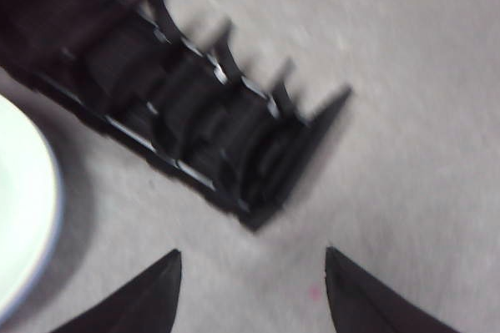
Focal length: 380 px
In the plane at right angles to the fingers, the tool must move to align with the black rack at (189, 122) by 51mm left and 0mm up.
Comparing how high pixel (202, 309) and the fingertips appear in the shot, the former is lower.
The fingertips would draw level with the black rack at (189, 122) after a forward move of 189mm.
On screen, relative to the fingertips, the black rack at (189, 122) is higher.
